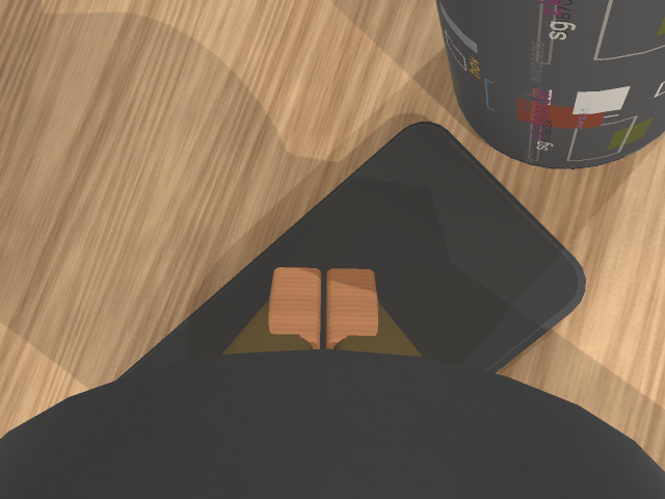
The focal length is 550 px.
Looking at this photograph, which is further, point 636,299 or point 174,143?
point 174,143

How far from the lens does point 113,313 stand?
0.194 meters

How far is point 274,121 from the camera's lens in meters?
0.190

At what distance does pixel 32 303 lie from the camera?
205mm

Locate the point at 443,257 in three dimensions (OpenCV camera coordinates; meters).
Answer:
(0.031, 0.002, 0.154)

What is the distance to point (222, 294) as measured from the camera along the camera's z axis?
173mm

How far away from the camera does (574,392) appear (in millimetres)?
145

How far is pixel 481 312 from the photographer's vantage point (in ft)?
0.486

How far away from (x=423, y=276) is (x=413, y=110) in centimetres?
5.5

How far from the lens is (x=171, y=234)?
7.60 inches

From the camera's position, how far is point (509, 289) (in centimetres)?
14.7

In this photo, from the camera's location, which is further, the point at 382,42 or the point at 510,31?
the point at 382,42

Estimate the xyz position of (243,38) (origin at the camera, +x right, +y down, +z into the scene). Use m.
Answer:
(-0.032, -0.077, 0.201)

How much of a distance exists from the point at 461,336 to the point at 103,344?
123mm

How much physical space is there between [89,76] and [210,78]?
5.6cm

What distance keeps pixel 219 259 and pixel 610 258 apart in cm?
11.8

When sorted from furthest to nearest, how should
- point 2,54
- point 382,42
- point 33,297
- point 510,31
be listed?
point 2,54, point 33,297, point 382,42, point 510,31
